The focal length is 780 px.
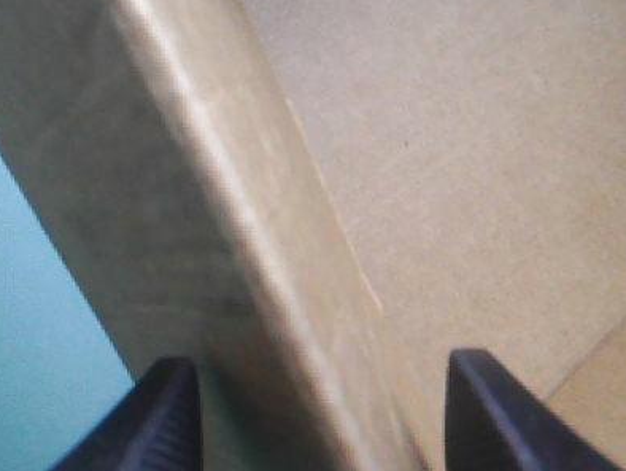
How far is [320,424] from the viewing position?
0.10 metres

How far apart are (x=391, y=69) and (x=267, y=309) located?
0.14m

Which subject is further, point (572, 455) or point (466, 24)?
point (466, 24)

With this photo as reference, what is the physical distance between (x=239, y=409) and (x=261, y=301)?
0.101 feet

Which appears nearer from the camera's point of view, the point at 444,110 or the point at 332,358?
the point at 332,358

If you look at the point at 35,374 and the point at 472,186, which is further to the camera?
the point at 35,374

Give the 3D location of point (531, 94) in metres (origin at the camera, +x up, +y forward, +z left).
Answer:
(0.044, 0.247, -0.069)

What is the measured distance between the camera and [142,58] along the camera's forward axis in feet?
0.30

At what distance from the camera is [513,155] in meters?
0.24

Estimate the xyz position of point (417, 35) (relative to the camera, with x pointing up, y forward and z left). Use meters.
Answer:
(0.058, 0.224, -0.030)

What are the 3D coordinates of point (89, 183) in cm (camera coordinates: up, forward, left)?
(0.8, 12.8, 3.6)

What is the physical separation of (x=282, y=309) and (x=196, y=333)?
0.093ft

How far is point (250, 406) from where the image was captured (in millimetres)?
117

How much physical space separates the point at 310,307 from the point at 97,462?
0.03 m

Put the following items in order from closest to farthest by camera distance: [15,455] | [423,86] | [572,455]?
[572,455] → [423,86] → [15,455]

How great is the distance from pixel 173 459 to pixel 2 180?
40.3 cm

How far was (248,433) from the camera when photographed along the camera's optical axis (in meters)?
0.12

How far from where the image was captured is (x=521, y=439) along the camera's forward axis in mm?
89

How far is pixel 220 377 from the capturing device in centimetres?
12.3

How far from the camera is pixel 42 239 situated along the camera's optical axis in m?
0.45

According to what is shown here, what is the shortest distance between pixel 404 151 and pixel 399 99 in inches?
0.59

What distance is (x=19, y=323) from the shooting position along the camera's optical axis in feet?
1.41

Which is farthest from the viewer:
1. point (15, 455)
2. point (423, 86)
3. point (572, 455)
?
point (15, 455)
